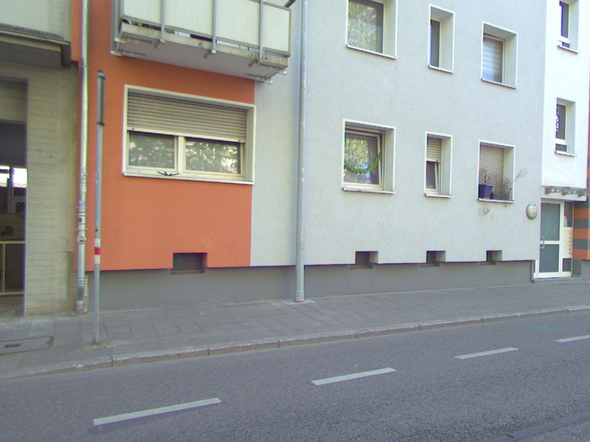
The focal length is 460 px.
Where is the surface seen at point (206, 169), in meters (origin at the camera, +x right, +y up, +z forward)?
(-1.57, 0.87, 8.34)

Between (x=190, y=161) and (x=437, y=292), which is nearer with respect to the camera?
(x=190, y=161)

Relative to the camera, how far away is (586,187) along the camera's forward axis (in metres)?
12.0

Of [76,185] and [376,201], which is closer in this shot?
[76,185]

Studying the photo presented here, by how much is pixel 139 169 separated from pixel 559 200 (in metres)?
11.4

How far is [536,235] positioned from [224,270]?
8.51m

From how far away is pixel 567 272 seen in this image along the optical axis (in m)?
12.8

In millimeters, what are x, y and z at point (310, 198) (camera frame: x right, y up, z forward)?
(296, 417, 8839)

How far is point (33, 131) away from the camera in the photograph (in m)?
7.02

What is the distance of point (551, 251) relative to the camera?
1274 centimetres

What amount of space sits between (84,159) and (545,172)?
11.0m

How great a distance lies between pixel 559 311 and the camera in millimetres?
8307

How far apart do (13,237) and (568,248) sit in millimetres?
13755

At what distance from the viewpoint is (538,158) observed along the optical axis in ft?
38.6

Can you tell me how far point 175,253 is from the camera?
8.07 meters

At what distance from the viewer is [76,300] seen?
23.6 ft

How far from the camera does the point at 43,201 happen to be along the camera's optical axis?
23.3 ft

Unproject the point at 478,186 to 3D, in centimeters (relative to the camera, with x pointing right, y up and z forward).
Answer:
(439, 80, 1085)

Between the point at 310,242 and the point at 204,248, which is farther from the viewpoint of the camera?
the point at 310,242

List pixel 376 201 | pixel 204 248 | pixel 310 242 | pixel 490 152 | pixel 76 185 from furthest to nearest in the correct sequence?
pixel 490 152, pixel 376 201, pixel 310 242, pixel 204 248, pixel 76 185

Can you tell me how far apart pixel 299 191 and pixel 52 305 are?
14.1ft

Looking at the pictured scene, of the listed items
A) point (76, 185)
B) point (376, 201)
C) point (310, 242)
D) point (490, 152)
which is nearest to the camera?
point (76, 185)

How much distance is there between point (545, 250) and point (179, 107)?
34.5 ft
